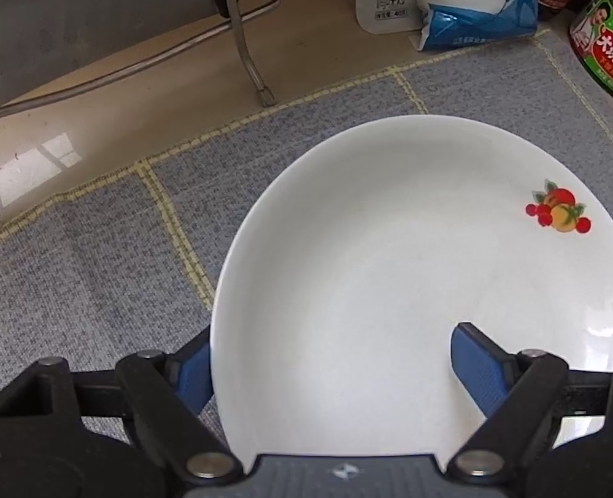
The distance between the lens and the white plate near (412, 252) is 16.8 cm.
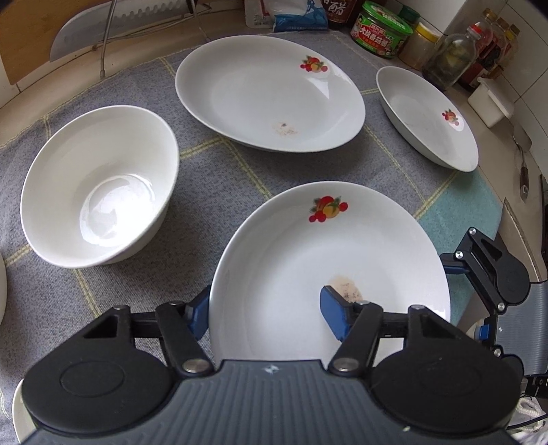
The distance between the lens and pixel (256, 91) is 23.1 cm.
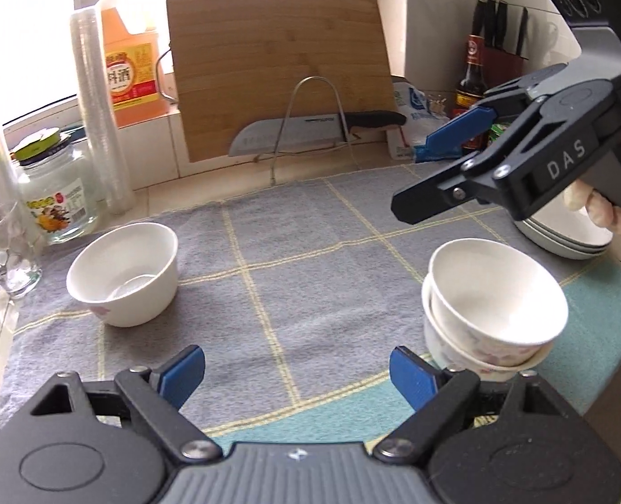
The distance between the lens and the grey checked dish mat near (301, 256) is 34.4 cm.
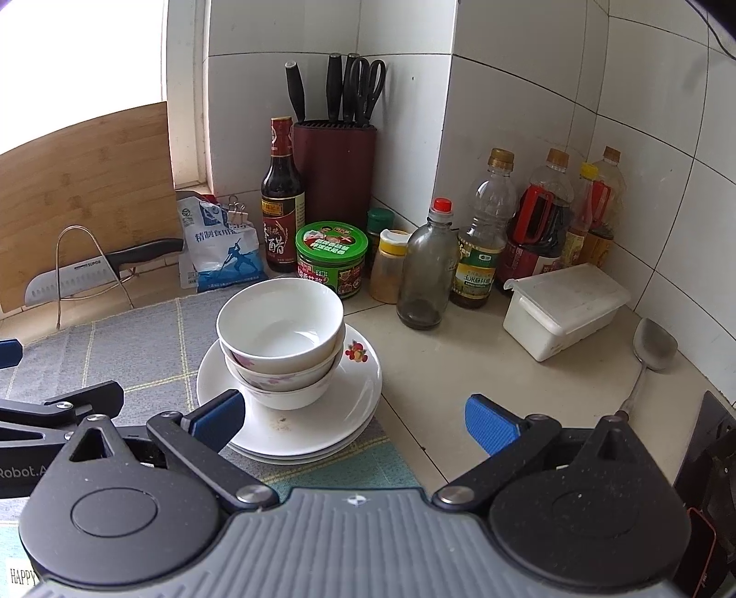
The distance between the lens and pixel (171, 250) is 44.8 cm.
